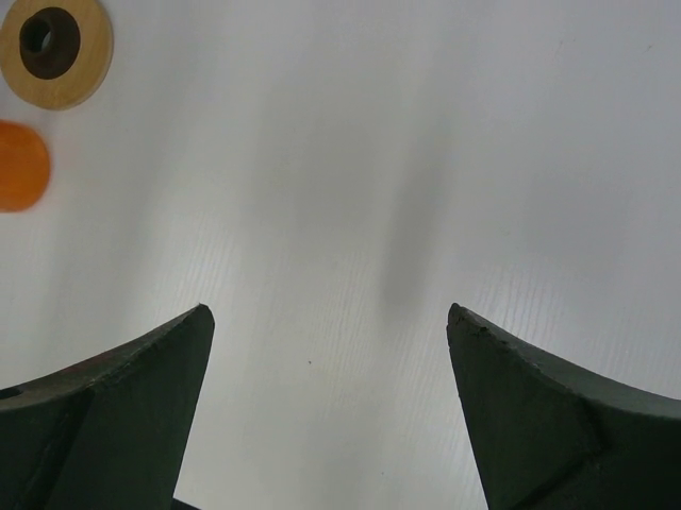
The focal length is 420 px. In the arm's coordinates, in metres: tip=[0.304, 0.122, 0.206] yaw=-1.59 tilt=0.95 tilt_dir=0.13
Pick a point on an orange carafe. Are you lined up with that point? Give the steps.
Orange carafe: at (25, 156)
Going straight down, the gripper lands at: (382, 298)
Error right in the picture ≈ -0.328 m
Error up in the picture ≈ 0.128 m
Picture right, in the arm's axes = (cos(yaw), sin(yaw)) = (cos(-1.59), sin(-1.59)) = (-0.019, -1.000)
Picture up, in the arm's axes = (-sin(yaw), cos(yaw)) = (1.000, -0.019)
Move = error right * picture right + error up * picture up = -0.328 * (-0.019, -1.000) + 0.128 * (1.000, -0.019) = (0.134, 0.326) m
Target = tip + move = (0.304, 0.122) + (0.134, 0.326) = (0.438, 0.448) m
Length of the move = sqrt(0.134^2 + 0.326^2) = 0.352 m
Lined up (within 0.02 m)? 0.352 >= 0.02, so no
